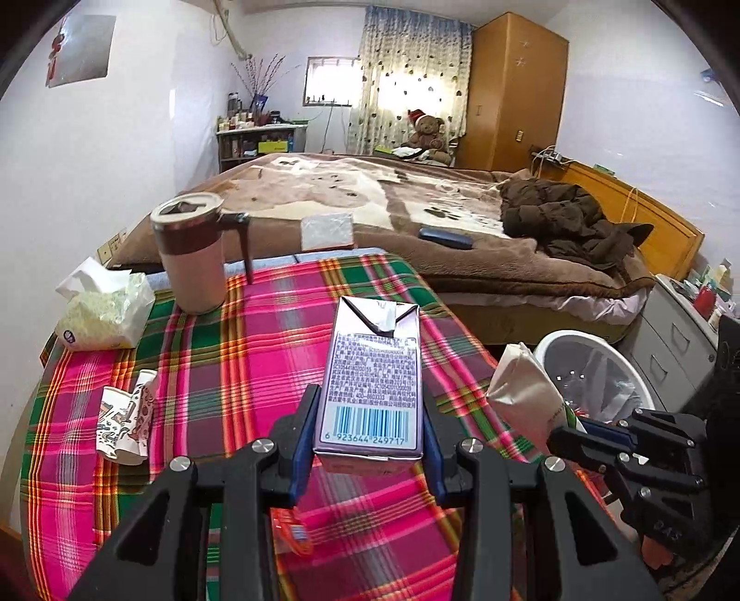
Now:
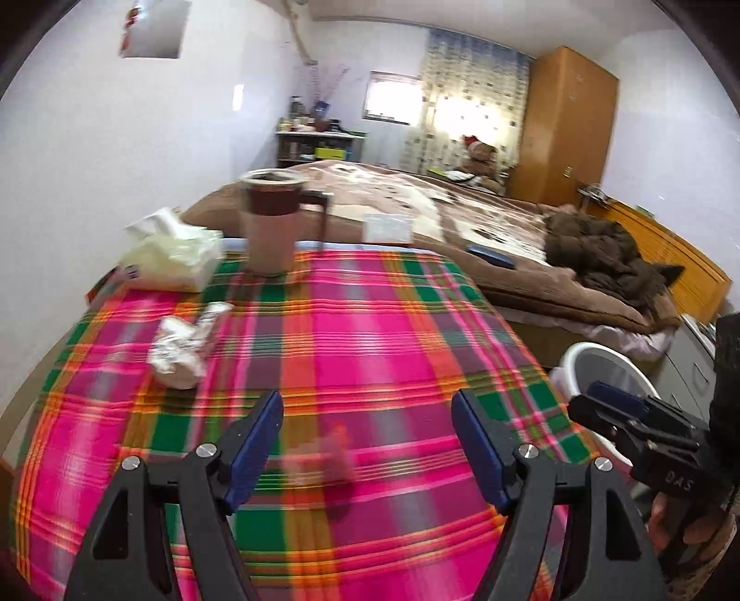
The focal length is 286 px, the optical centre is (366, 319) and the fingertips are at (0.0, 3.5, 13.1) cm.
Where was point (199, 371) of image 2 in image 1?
[140, 450]
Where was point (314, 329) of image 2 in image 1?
[252, 375]
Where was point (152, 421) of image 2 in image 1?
[116, 503]
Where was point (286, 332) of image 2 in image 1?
[223, 384]
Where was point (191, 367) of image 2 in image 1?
[129, 451]
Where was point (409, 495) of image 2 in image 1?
[369, 551]
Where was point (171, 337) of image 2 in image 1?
[112, 412]
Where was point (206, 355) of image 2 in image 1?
[146, 427]
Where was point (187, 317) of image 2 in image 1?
[125, 381]
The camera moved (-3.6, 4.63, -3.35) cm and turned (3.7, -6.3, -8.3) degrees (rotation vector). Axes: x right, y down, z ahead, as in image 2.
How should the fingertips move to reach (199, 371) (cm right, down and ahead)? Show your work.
In image 1: (140, 450)
Lens distortion: too large to triangulate
Depth ≈ 19.7 cm
Right of the camera ≈ -13.3 cm
Down from the camera ≈ 4.2 cm
Offset = (right, down, depth) - fingertips = (-13.3, 4.2, 19.7) - (0.0, 3.5, 13.1) = (-13.3, 0.7, 6.6) cm
Would the fingertips close on that exact spot? no
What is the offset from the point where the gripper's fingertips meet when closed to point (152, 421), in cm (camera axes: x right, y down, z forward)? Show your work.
In image 1: (116, 503)
Lens distortion: too large to triangulate
Depth ≈ 17.3 cm
Right of the camera ≈ -17.4 cm
Down from the camera ≈ 8.3 cm
Offset = (right, down, depth) - fingertips = (-17.4, 8.3, 17.3) - (0.0, 3.5, 13.1) = (-17.4, 4.8, 4.2) cm
Would the fingertips close on that exact spot? no
